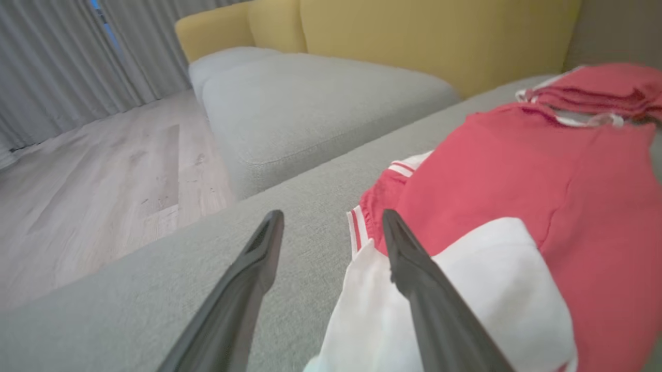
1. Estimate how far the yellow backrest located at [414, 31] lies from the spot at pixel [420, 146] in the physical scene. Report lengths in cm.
Measured point to point, the spot at pixel [420, 146] and the yellow backrest located at [414, 31] are 56.8 centimeters apart.
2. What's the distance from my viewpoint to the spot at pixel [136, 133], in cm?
The depth of the spot at pixel [136, 133] is 197.5 centimeters.
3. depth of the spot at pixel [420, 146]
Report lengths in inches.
Looking through the camera, the spot at pixel [420, 146] is about 12.4 inches away.
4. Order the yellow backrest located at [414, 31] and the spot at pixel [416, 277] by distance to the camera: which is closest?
Of the yellow backrest located at [414, 31] and the spot at pixel [416, 277], the lower depth value goes to the spot at pixel [416, 277].
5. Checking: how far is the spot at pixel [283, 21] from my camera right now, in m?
The estimated depth of the spot at pixel [283, 21] from the camera is 1.464 meters.
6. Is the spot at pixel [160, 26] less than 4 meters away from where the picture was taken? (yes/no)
Yes.
